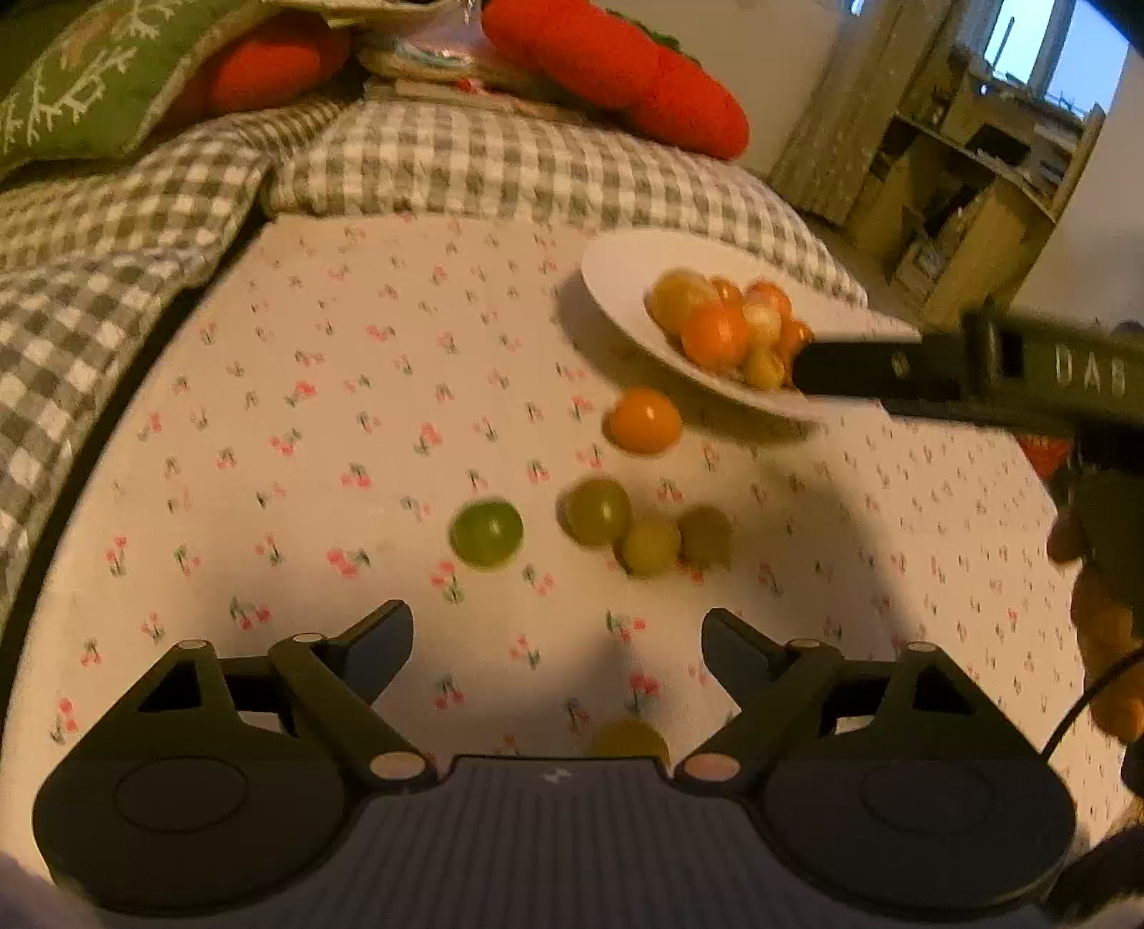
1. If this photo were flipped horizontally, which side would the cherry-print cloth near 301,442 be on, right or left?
right
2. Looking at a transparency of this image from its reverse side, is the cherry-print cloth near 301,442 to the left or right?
right
